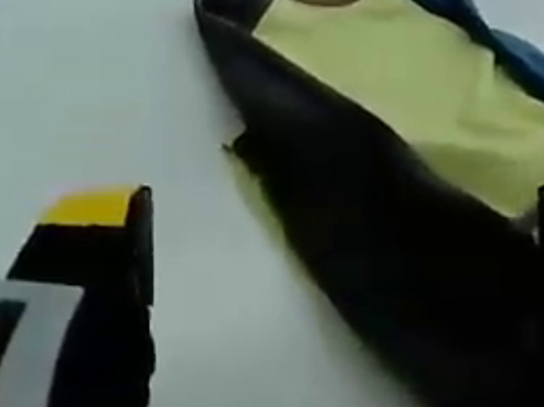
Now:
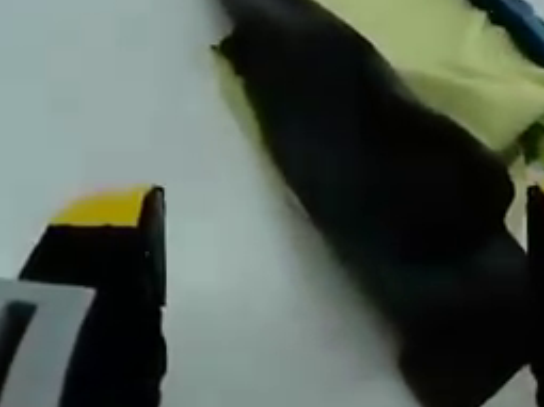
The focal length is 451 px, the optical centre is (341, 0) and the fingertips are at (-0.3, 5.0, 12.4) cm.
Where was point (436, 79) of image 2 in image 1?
[453, 148]
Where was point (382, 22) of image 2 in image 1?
[392, 87]
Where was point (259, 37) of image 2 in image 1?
[270, 130]
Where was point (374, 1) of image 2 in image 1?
[381, 61]
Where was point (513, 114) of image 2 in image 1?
[534, 170]
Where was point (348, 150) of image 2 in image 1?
[375, 246]
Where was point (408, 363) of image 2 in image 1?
out of view
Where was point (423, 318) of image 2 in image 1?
[465, 401]
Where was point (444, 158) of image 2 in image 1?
[472, 244]
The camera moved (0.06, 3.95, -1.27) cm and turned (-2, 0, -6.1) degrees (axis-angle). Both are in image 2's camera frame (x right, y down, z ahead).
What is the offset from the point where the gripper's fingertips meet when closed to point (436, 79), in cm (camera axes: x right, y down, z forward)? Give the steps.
In image 1: (453, 148)
Lens distortion: too large to triangulate
Depth by eye ≈ 27.3 cm
Right of the camera ≈ 5.9 cm
Down from the camera ≈ 5.0 cm
From the fingertips = (right, down, depth) − fingertips = (5.9, 5.0, 27.3) − (-0.3, 5.0, 12.4) = (6.2, 0.0, 14.9) cm
Is that point where the fingertips would close? no
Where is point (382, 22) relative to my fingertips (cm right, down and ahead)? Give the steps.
In image 1: (392, 87)
Lens distortion: small
Without the rotation = (392, 87) rotated by (2, 0, 6.1) degrees = (383, 76)
Disparity in y = 76 − 22 = 54 px
Pixels from centre = 76 − 0 = 76 px
Depth = (focal length × move down − pixels from centre × move ahead) / disparity = (451 × 3.95 − 76 × (-1.27)) / 54 = (1781.45 − (-96.52)) / 54 = 1877.97 / 54 = 34.8 cm
Right of the camera = (x − centre x) × depth / focal length = (382 − 341) × 34.8 / 451 = 3.2 cm
Down from the camera = (y − centre y) × depth / focal length = (22 − 0) × 34.8 / 451 = 1.7 cm
From the fingertips = (right, down, depth) − fingertips = (3.2, 1.7, 34.8) − (-0.3, 5.0, 12.4) = (3.5, -3.3, 22.4) cm
Is that point where the fingertips would close? no
